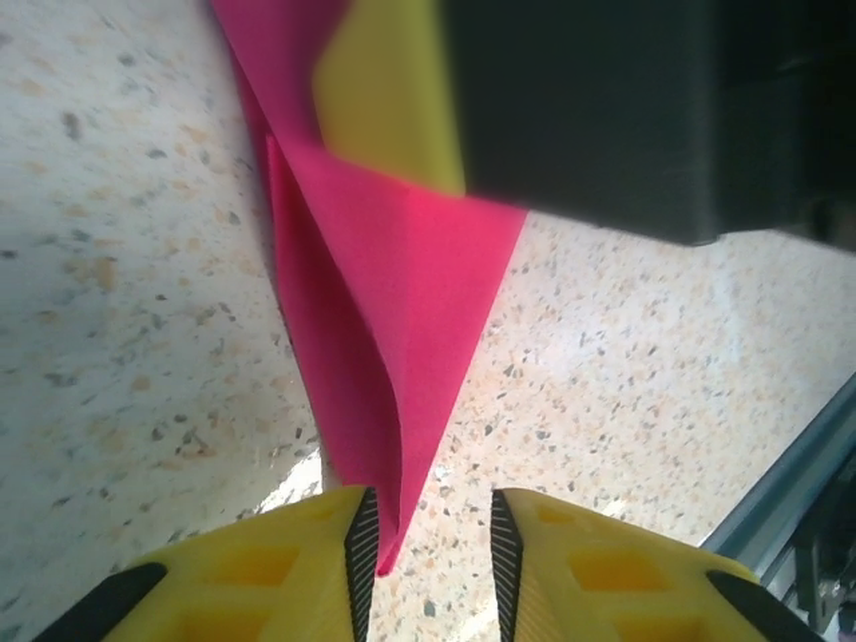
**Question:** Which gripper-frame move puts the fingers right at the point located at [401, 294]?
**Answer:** Left by 0.8 centimeters, up by 2.1 centimeters, forward by 4.7 centimeters.

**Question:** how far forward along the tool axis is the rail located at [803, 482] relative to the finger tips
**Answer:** 17.4 centimeters.

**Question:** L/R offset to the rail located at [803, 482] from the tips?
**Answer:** Right by 22.6 centimeters.

